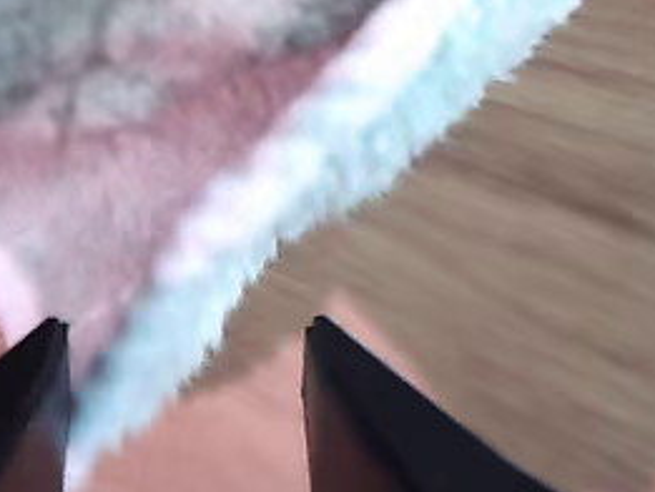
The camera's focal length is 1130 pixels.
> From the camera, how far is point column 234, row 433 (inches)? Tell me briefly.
From the viewpoint of this photo, point column 234, row 433 is 7 inches away.
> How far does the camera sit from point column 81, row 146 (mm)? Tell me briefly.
From the viewpoint of this photo, point column 81, row 146 is 171 millimeters away.
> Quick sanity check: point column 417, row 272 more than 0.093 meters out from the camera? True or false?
True.
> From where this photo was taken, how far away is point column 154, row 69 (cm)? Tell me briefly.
From the lens, point column 154, row 69 is about 16 centimeters away.
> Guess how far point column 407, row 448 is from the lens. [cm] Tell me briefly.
From the lens, point column 407, row 448 is about 10 centimeters away.
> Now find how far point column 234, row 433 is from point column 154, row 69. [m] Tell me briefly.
The distance from point column 154, row 69 to point column 234, row 433 is 0.06 meters.
